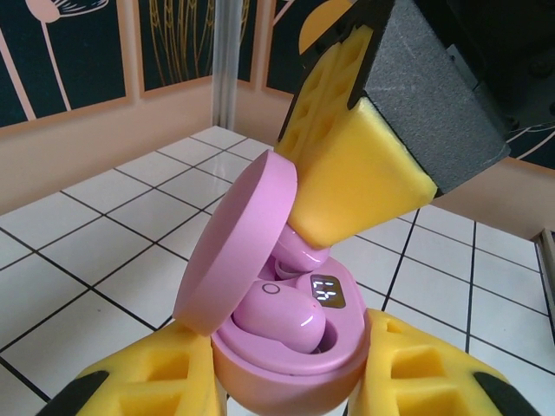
Q: What distance separates the charging case near (260, 377) from the camera? Measure in millimetres. A rough figure will do. Format: JSON
A: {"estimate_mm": 68}
Q: What distance separates the spot at pixel (160, 335) from the camera? Measure in millimetres. A rough figure will do. Format: JSON
A: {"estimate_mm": 75}
Q: What distance separates the spot at pixel (467, 300) from the camera? Measure in millimetres. A rough figure will do. Format: JSON
A: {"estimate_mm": 458}
Q: What distance separates the spot at pixel (288, 92) from the camera? Measure in millimetres. A rough figure will do. Format: JSON
A: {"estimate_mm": 766}
